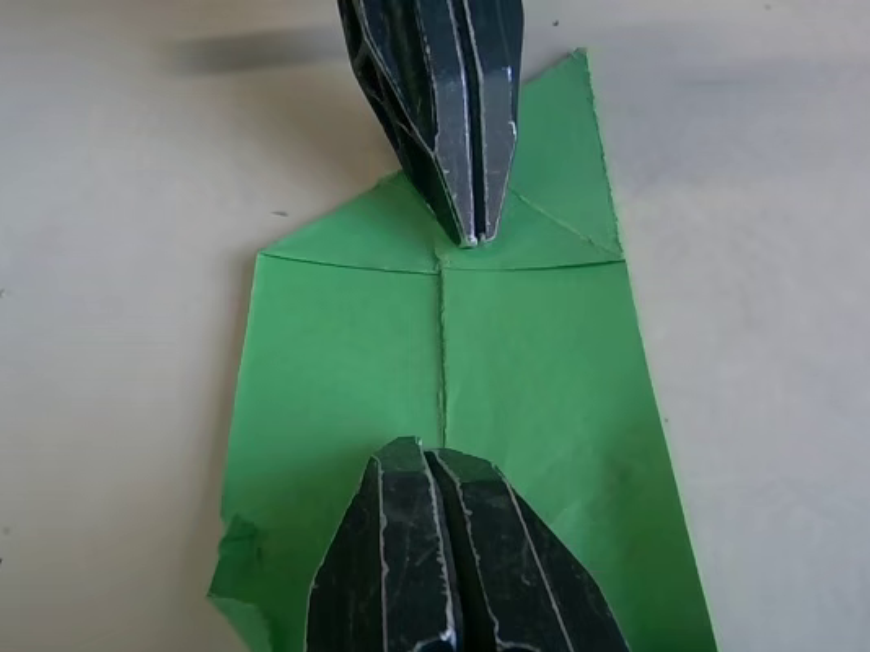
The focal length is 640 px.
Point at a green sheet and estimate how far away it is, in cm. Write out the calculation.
Pixel: (499, 351)
Opposite edges: (229, 451), (644, 360)
Size in pixels = √((644 − 229)² + (451 − 360)²) = 425 px
True size ≈ 7.3 cm
Distance = focal length × true size ÷ size in pixels = 640 × 7.3 ÷ 425 = 11.0 cm
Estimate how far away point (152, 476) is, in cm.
10.3
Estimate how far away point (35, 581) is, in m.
0.095
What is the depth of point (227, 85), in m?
0.142
